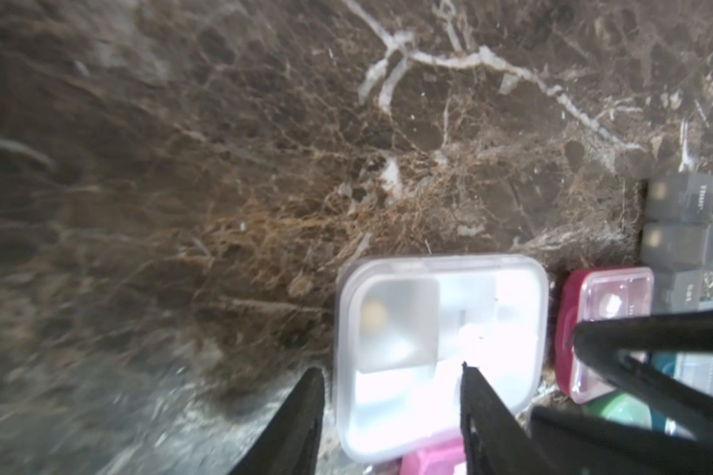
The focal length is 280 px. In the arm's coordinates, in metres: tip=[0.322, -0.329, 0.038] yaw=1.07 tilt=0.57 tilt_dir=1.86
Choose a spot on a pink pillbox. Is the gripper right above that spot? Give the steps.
Pink pillbox: at (430, 459)
Where the gripper would land: (382, 372)
Offset right in the picture ≈ 0.021 m
Offset up in the picture ≈ -0.040 m
Picture right, in the arm's axes = (cos(yaw), sin(yaw)) = (cos(1.07), sin(1.07)) = (0.480, 0.877)
Picture up, in the arm's axes = (-sin(yaw), cos(yaw)) = (-0.877, 0.480)
Move = offset right × picture right + offset up × picture up = 0.021 × (0.480, 0.877) + (-0.040) × (-0.877, 0.480) = (0.045, -0.001) m
Target = tip + move = (0.322, -0.329) + (0.045, -0.001) = (0.367, -0.330) m
Length of the move = √(0.045² + (-0.001)²) = 0.045 m
Lined up (within 0.02 m)? 0.045 ≥ 0.02, so no
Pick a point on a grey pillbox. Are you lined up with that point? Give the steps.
Grey pillbox: at (680, 203)
Where the gripper would land: (382, 372)
Offset right in the picture ≈ 0.195 m
Offset up in the picture ≈ 0.059 m
Picture right, in the arm's axes = (cos(yaw), sin(yaw)) = (cos(1.07), sin(1.07)) = (0.480, 0.877)
Picture up, in the arm's axes = (-sin(yaw), cos(yaw)) = (-0.877, 0.480)
Move = offset right × picture right + offset up × picture up = 0.195 × (0.480, 0.877) + 0.059 × (-0.877, 0.480) = (0.042, 0.199) m
Target = tip + move = (0.322, -0.329) + (0.042, 0.199) = (0.364, -0.130) m
Length of the move = √(0.042² + 0.199²) = 0.203 m
Lined up (within 0.02 m)? 0.203 ≥ 0.02, so no
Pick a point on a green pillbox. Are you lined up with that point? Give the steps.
Green pillbox: at (620, 410)
Where the gripper would land: (382, 372)
Offset right in the picture ≈ 0.158 m
Offset up in the picture ≈ -0.060 m
Picture right, in the arm's axes = (cos(yaw), sin(yaw)) = (cos(1.07), sin(1.07)) = (0.480, 0.877)
Picture up, in the arm's axes = (-sin(yaw), cos(yaw)) = (-0.877, 0.480)
Move = offset right × picture right + offset up × picture up = 0.158 × (0.480, 0.877) + (-0.060) × (-0.877, 0.480) = (0.128, 0.110) m
Target = tip + move = (0.322, -0.329) + (0.128, 0.110) = (0.450, -0.219) m
Length of the move = √(0.128² + 0.110²) = 0.169 m
Lined up (within 0.02 m)? 0.169 ≥ 0.02, so no
